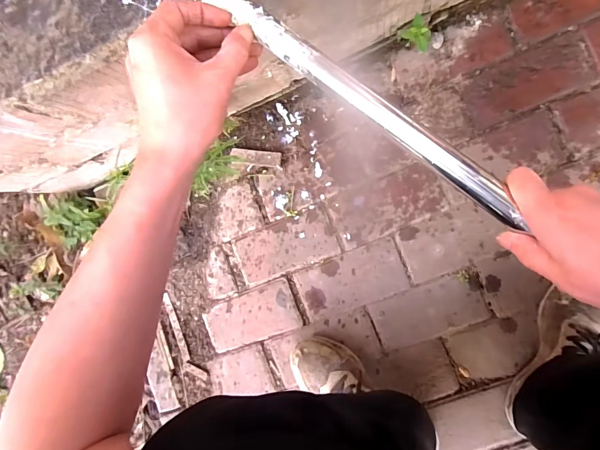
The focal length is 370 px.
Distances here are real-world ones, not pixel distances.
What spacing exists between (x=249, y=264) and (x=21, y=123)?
15.94 inches

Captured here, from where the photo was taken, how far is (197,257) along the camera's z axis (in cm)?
76.2

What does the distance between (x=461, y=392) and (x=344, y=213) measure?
37.6 centimetres

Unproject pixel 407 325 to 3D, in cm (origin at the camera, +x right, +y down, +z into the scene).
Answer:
(19.5, 17.9, 65.7)

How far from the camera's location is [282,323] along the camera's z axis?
71.3 centimetres

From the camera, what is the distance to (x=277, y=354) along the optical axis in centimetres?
72.3

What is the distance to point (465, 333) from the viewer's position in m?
0.630

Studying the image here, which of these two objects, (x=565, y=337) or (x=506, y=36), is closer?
(x=565, y=337)

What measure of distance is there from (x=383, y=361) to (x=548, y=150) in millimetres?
464

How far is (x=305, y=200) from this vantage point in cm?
68.8

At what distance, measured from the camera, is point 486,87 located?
1.934 feet

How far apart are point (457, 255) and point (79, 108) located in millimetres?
593

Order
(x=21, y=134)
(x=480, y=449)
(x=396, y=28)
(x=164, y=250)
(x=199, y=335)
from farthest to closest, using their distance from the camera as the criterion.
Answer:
(x=199, y=335) > (x=480, y=449) > (x=396, y=28) > (x=21, y=134) > (x=164, y=250)

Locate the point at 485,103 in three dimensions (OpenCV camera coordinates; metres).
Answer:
(0.322, -0.211, 0.594)

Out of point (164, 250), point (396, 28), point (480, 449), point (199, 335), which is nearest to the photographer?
point (164, 250)

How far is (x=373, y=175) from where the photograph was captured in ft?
2.138

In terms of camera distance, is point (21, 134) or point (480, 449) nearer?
point (21, 134)

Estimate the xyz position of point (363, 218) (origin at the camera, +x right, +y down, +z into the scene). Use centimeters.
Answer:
(11.8, -1.3, 66.2)

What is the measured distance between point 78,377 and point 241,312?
0.483 metres

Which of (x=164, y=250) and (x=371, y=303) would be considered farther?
(x=371, y=303)

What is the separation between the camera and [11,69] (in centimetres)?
41.3

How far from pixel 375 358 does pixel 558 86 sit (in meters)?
0.563

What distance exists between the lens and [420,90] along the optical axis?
0.615m
